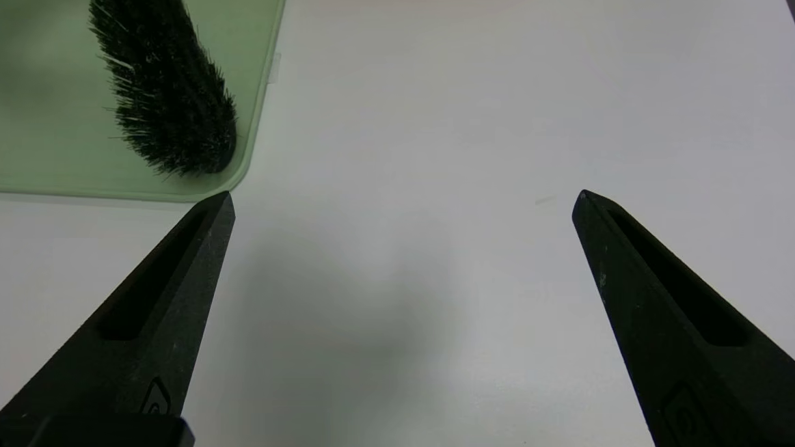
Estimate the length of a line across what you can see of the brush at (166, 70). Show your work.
True size ~ 5.9 cm
Endpoints: (112, 86), (209, 59)
Size in the image = sqrt((209 - 112)**2 + (86 - 59)**2) = 101 px
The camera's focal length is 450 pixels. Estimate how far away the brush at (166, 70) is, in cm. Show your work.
Distance from the camera = focal length * true size / size in the image = 450 * 5.9 / 101 = 26.3 cm
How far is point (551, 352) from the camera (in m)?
0.26
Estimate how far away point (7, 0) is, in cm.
38.7
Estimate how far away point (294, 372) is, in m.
0.26
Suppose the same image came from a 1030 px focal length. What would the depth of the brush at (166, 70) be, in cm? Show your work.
Distance from the camera = focal length * true size / size in the image = 1030 * 5.9 / 101 = 60.2 cm
